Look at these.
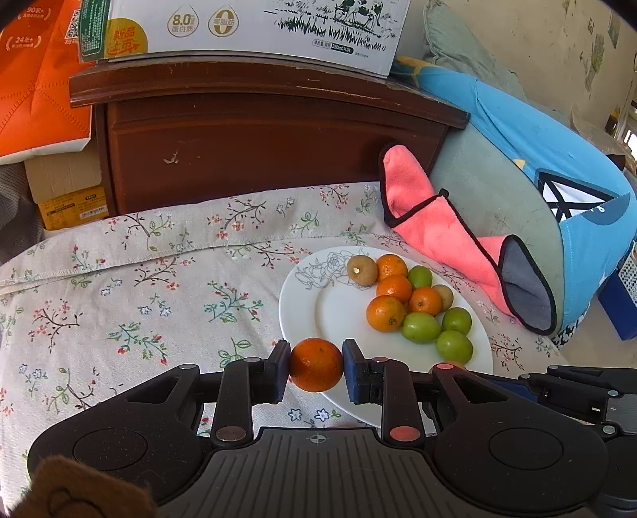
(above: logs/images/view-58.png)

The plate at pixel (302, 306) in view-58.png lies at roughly 23.9 cm from the camera.
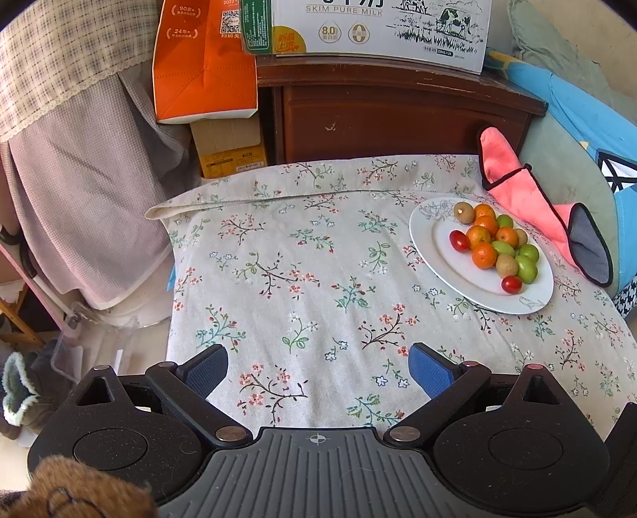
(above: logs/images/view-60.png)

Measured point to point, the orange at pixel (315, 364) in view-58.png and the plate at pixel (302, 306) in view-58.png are 10.3 cm apart.
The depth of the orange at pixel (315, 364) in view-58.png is 13.8 cm.
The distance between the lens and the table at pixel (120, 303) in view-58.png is 21.0 cm.
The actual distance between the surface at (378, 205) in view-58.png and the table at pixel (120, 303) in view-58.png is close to 32.9 cm.
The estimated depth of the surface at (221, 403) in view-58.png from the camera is 7.5 cm.
